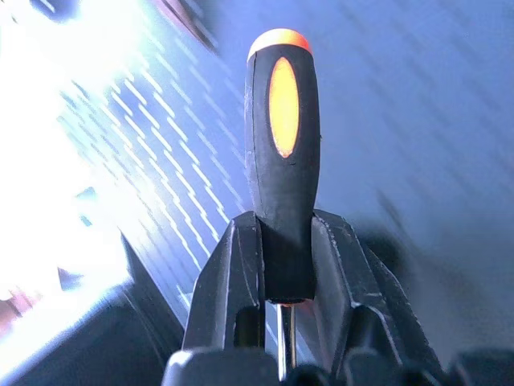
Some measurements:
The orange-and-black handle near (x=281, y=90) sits 4 in from the camera.
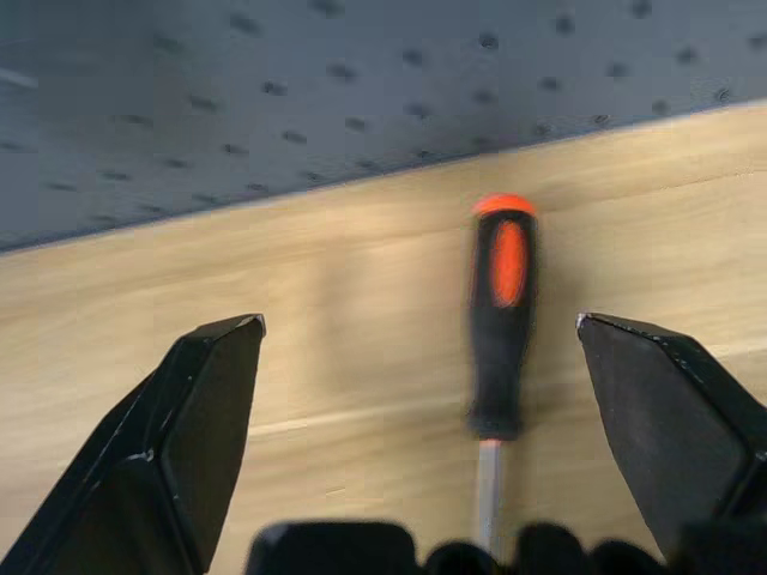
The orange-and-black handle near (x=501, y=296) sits 6 in from the camera.
